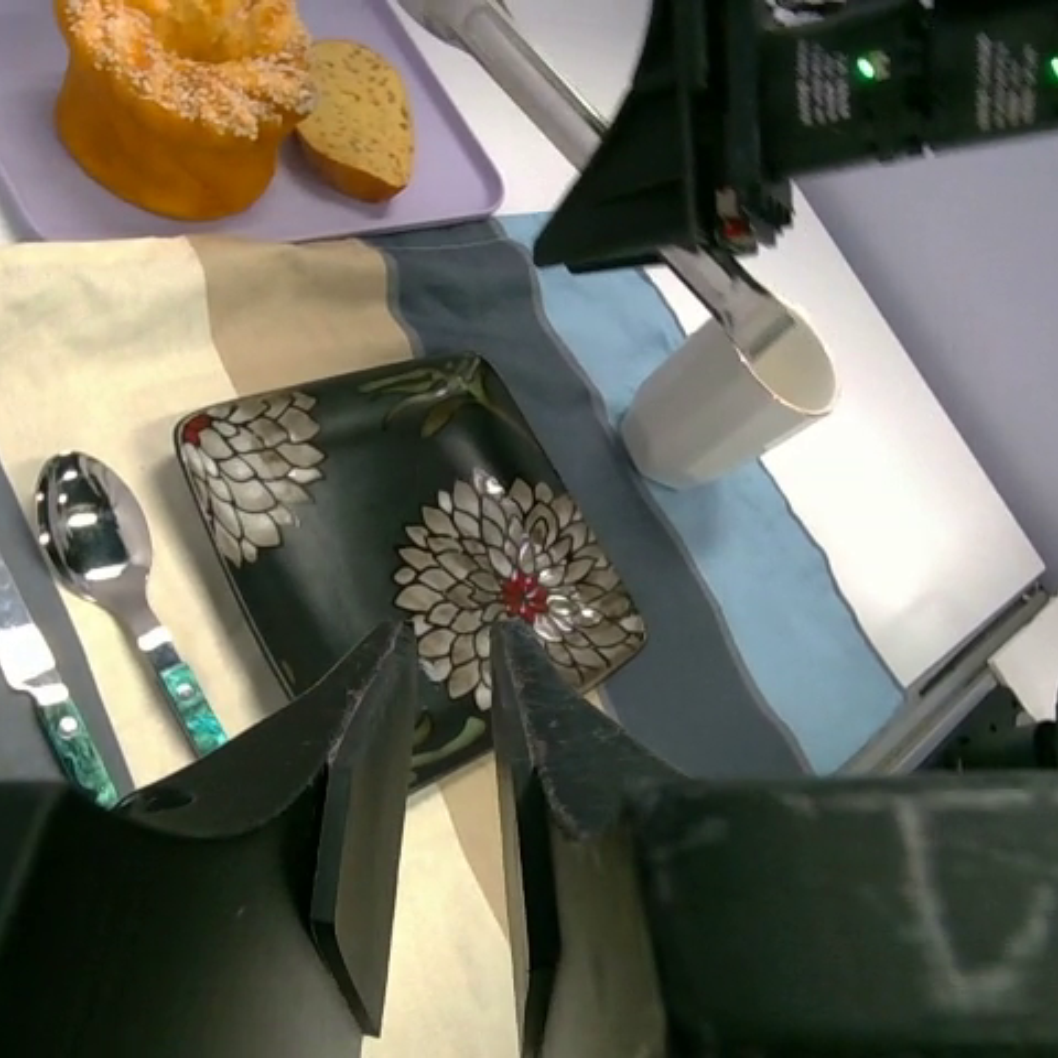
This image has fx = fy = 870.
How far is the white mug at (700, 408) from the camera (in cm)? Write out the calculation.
True span: about 12.4 cm
Edges: (628, 453), (816, 337)
Apparent span = sqrt((816 - 628)^2 + (453 - 337)^2) = 221 px
Depth = focal length * true span / apparent span = 870 * 12.4 / 221 = 48.8 cm
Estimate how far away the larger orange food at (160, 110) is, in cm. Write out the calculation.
True span: about 12.2 cm
Edges: (56, 110), (309, 110)
Apparent span = 309 - 56 = 253 px
Depth = focal length * true span / apparent span = 870 * 12.2 / 253 = 42.0 cm
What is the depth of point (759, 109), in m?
0.317
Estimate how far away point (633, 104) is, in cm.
33.5
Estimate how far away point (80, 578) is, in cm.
33.8
